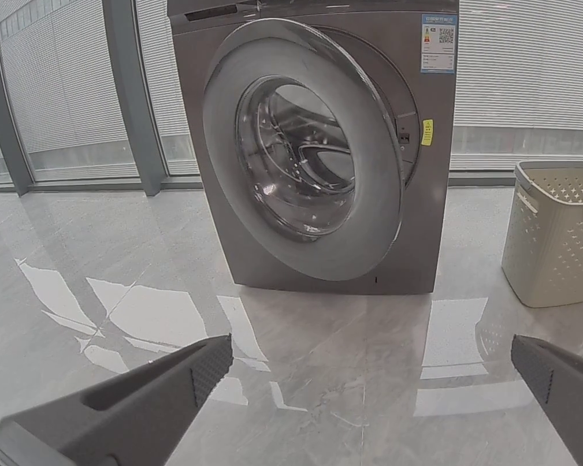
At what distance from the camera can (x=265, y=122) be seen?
61.5 cm

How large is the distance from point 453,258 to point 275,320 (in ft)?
1.957

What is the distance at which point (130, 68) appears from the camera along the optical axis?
4.356 feet

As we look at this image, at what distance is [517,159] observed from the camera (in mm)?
1180

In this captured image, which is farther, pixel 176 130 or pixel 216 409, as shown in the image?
pixel 176 130

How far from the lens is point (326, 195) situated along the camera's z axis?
2.216 feet

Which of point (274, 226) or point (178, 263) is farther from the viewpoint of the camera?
point (178, 263)

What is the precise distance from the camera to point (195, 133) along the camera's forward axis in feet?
2.239

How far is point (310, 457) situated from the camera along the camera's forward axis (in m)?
0.528

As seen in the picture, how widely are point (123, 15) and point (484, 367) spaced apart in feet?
6.420

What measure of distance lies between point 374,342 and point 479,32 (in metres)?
1.237

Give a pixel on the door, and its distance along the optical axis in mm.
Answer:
[225, 127], 617 mm

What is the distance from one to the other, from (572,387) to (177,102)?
1718mm

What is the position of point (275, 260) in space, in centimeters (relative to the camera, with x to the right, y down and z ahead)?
(-4.5, 7.6, 84.4)

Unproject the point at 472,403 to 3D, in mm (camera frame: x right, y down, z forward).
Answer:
(358, 380, 523)

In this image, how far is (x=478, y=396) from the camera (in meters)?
0.530

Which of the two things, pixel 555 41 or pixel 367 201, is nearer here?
pixel 367 201

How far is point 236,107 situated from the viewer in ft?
1.895
